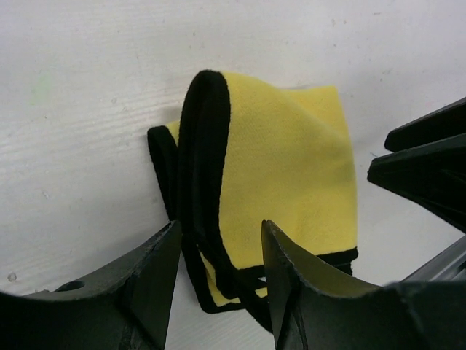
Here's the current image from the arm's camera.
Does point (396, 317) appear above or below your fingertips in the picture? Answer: Below
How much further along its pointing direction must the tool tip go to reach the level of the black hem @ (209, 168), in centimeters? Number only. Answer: 3.6
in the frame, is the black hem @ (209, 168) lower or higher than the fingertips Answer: Higher
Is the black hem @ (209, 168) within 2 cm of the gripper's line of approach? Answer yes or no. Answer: Yes
